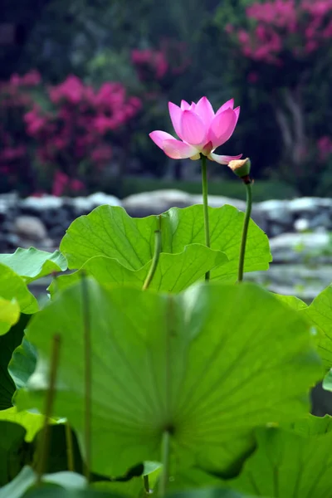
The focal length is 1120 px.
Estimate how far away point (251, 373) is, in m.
1.814
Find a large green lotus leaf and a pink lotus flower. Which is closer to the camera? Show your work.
Large green lotus leaf: pixel (175, 370), depth: about 180.7 cm
Pink lotus flower: pixel (198, 130), depth: about 242.4 cm
Depths: 180.7 < 242.4
Closer to the camera: large green lotus leaf
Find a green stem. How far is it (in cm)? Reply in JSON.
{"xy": [86, 378], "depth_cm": 171.5}
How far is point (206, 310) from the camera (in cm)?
179.4
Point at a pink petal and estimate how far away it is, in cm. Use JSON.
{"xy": [222, 127], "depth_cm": 239.5}
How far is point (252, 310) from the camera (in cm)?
179.2
